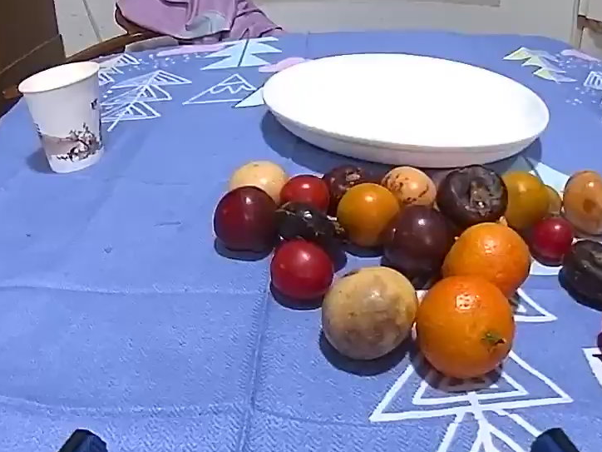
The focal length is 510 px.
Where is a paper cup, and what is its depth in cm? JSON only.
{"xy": [59, 96], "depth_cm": 35.3}
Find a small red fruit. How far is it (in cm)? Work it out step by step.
Location: (299, 268)
Edges: (270, 270), (333, 270)
Size in pixels = 333 - 270 = 63 px
Real size ~ 3.2 cm
Depth = focal length * real size / size in pixels = 510 * 3.2 / 63 = 25.9 cm
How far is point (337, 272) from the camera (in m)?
0.294
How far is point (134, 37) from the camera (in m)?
1.130
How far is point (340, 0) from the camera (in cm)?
136.7
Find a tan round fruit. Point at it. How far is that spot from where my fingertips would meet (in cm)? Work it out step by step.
Where the fingertips would meet: pixel (316, 427), depth ~ 13.1 cm
Tan round fruit: pixel (368, 310), depth ~ 22.0 cm
Forward = object depth - fingertip depth = 22.0 - 13.1 = 8.9 cm
Right of the fingertips ~ 2.3 cm
Down from the fingertips ~ -2.8 cm
Total distance = sqrt(forward**2 + right**2 + down**2) = sqrt(8.9**2 + 2.3**2 + (-2.8)**2) = 9.6 cm
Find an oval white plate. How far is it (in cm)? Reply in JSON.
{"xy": [373, 106], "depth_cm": 46.6}
